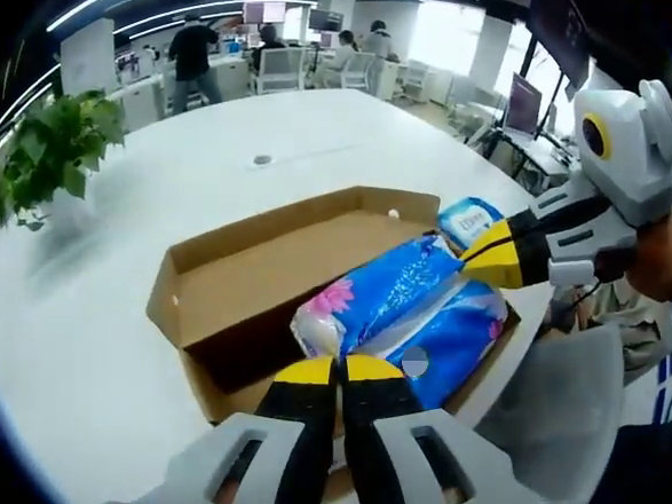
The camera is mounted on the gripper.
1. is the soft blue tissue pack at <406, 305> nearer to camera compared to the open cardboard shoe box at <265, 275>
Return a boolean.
True
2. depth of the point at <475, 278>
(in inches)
5.8 in, roughly.
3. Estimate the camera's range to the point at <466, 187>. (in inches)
I'd say 20.6 in.
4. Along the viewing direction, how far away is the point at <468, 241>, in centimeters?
Estimated at 34.3 cm.
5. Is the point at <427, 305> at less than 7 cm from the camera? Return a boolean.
False
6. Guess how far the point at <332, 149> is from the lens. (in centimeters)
54.6 cm, roughly.
